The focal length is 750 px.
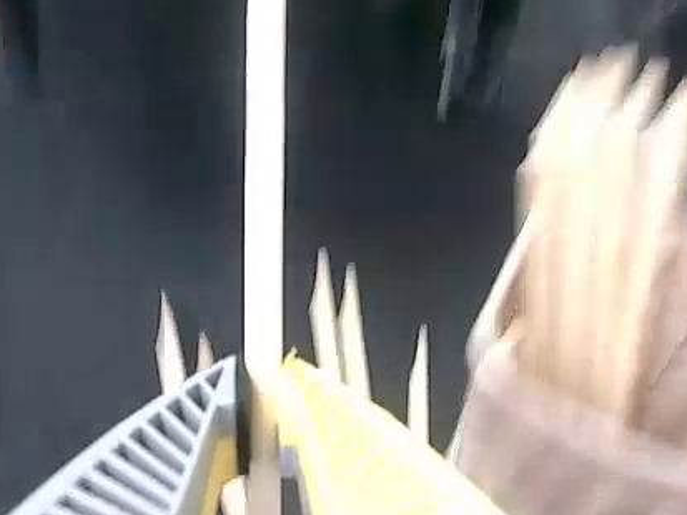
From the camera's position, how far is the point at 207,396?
12.2 cm

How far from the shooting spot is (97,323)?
405mm

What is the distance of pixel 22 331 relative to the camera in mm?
401

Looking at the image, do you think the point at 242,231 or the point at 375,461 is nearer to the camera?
the point at 375,461

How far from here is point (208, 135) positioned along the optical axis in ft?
1.630

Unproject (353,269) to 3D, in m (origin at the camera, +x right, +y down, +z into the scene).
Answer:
(0.006, 0.007, 0.429)

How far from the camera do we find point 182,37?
555 mm

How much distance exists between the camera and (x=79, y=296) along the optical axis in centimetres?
41.5

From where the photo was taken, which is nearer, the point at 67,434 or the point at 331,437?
the point at 331,437

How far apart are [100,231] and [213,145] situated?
0.097 meters

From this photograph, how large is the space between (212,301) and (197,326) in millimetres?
18

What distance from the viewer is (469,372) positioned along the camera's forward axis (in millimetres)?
390

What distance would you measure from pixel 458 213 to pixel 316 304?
0.343 feet

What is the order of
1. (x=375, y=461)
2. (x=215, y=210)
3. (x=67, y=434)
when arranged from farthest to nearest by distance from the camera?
1. (x=215, y=210)
2. (x=67, y=434)
3. (x=375, y=461)

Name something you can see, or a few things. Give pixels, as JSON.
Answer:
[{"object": "single chopstick", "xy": [266, 113]}]

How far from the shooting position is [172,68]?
0.540 meters

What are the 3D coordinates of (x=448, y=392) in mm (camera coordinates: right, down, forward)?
(52, 68, 383)

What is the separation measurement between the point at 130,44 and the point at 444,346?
0.332 metres
